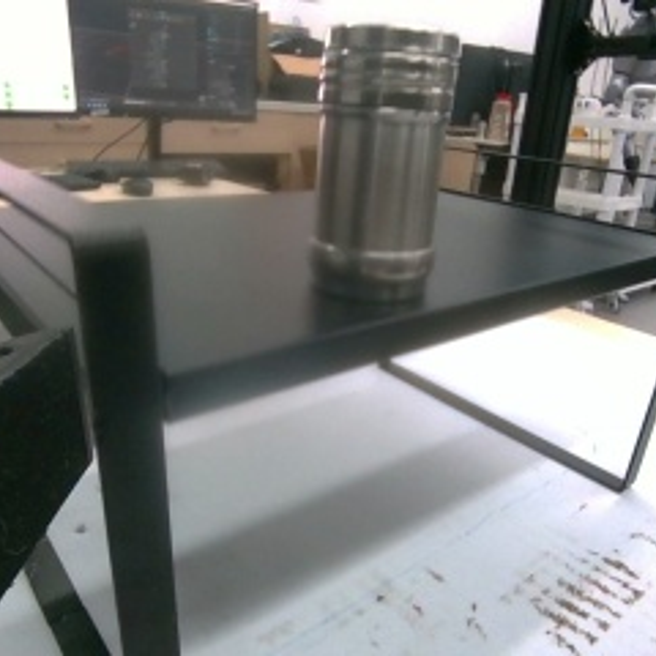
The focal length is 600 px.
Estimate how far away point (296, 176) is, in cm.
267.3
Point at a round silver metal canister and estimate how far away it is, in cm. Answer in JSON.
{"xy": [389, 64], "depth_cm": 16.3}
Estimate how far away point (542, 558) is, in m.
0.30
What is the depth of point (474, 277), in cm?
22.4
